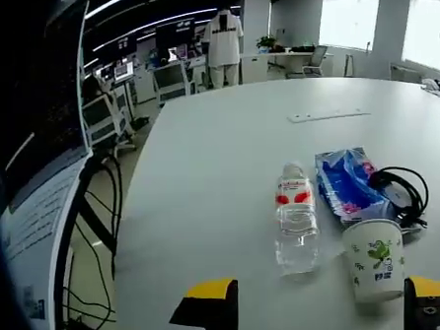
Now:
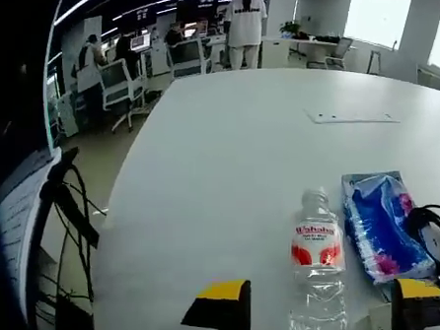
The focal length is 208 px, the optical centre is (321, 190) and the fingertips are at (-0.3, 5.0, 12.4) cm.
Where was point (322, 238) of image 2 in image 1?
[296, 187]
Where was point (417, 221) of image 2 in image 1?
[379, 181]
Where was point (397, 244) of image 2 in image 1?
[359, 195]
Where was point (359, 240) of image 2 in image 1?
[329, 197]
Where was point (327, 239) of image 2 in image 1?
[300, 189]
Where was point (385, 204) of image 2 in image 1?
[347, 168]
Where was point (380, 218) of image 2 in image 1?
[345, 179]
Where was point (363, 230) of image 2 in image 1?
[332, 189]
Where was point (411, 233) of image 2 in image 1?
[375, 190]
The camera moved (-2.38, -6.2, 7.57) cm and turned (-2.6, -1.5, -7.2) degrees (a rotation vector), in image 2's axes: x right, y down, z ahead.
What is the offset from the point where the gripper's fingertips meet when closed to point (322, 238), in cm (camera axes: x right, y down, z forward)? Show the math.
Match in image 1: (296, 187)
Lens distortion: small
Corrected for the turn = (296, 187) rotated by (2.6, 1.5, 7.2) degrees = (303, 175)
Disparity in y = 175 − 238 = -63 px
Pixels from centre = 175 − 190 = -15 px
Depth = (focal length × move down − pixels from centre × move ahead) / disparity = (208 × (-6.2) − (-15) × 7.57) / (-63) = (-1289.6 − (-113.55)) / (-63) = -1176.05 / (-63) = 18.7 cm
Right of the camera = (x − centre x) × depth / focal length = (322 − 321) × 18.7 / 208 = 0.1 cm
Down from the camera = (y − centre y) × depth / focal length = (238 − 190) × 18.7 / 208 = 4.3 cm
From the fingertips = (right, down, depth) − fingertips = (0.1, 4.3, 18.7) − (-0.3, 5.0, 12.4) = (0.4, -0.7, 6.3) cm
Would the fingertips close on that exact spot? no
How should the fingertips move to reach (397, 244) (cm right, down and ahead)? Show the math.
Match in image 1: (359, 195)
Lens distortion: too large to triangulate
Depth by eye ≈ 22.1 cm
Right of the camera ≈ 8.7 cm
Down from the camera ≈ 6.2 cm
From the fingertips = (right, down, depth) − fingertips = (8.7, 6.2, 22.1) − (-0.3, 5.0, 12.4) = (9.0, 1.2, 9.7) cm
Would the fingertips close on that exact spot? no
